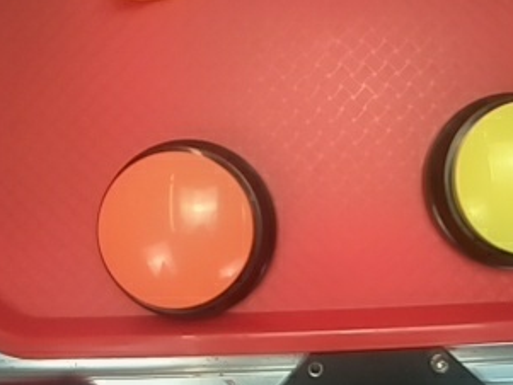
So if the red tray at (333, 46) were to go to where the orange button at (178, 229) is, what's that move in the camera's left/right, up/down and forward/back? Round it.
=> 7 cm to the left, 9 cm down, 4 cm back
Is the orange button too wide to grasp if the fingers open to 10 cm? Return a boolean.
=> false
